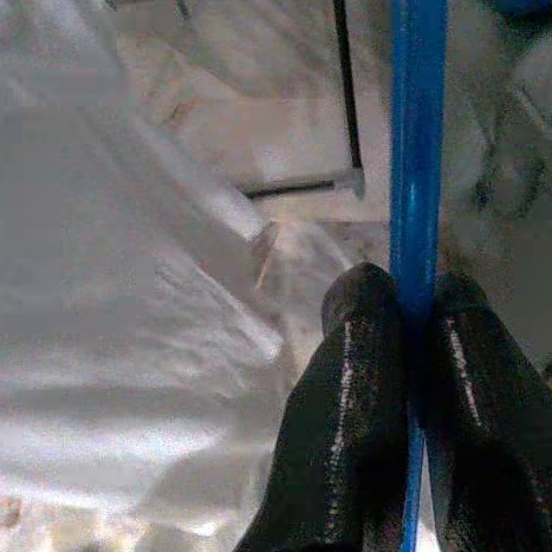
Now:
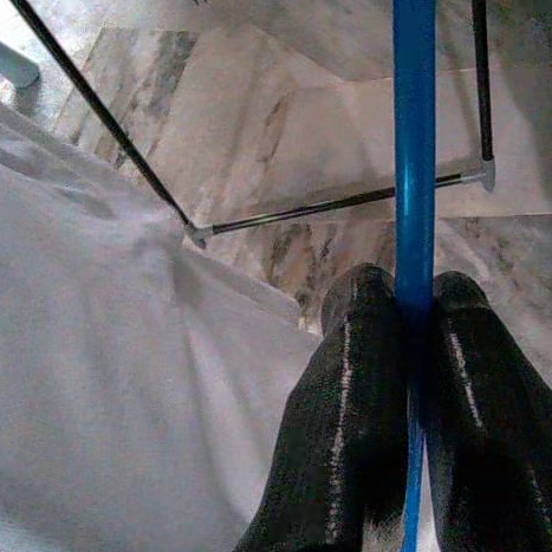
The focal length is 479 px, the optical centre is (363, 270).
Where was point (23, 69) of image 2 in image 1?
out of view
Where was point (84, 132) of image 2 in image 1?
out of view
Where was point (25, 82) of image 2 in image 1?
out of view
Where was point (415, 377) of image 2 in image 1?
on the gripper
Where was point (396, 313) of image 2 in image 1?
on the gripper
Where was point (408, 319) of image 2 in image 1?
on the gripper
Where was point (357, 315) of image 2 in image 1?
on the gripper
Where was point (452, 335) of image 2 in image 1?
on the gripper
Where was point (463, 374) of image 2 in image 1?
on the gripper
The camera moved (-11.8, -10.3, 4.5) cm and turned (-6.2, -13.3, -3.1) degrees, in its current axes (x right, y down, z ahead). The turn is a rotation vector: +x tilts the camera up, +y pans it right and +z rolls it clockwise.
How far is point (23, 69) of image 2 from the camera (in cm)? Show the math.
In image 1: out of view, so can't triangulate
Depth ≈ 111.9 cm
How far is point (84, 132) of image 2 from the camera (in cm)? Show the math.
In image 1: out of view, so can't triangulate
Depth ≈ 106.2 cm
